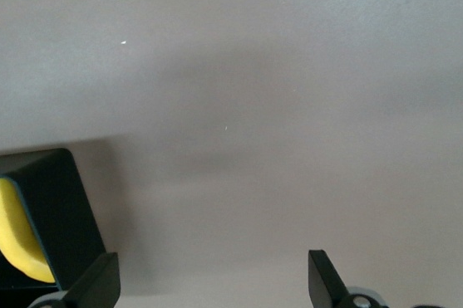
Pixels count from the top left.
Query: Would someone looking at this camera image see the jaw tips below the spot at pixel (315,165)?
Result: yes
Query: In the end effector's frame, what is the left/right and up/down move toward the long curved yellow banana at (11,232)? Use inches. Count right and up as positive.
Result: [-11.2, -3.7]
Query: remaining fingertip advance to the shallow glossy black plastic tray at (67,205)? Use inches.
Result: 9.0
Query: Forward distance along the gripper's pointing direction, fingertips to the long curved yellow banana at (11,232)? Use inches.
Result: 10.0
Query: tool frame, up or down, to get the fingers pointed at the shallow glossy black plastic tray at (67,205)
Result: down
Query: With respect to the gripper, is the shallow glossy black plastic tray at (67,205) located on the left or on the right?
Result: left
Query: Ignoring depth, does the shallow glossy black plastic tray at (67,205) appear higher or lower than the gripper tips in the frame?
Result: higher
